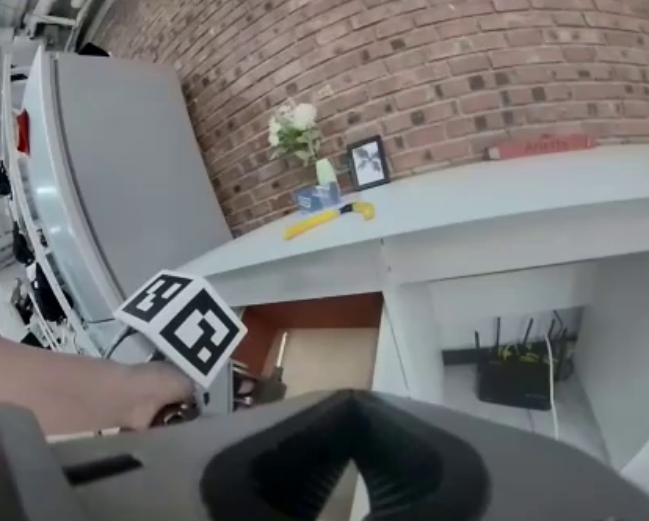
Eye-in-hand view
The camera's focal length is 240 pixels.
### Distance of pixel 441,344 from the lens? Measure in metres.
0.781 m

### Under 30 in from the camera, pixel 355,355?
Yes

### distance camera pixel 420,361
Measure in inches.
14.2 in

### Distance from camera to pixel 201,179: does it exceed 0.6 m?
Yes

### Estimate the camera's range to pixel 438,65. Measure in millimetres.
523 mm

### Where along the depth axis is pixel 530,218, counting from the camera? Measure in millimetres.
169 mm

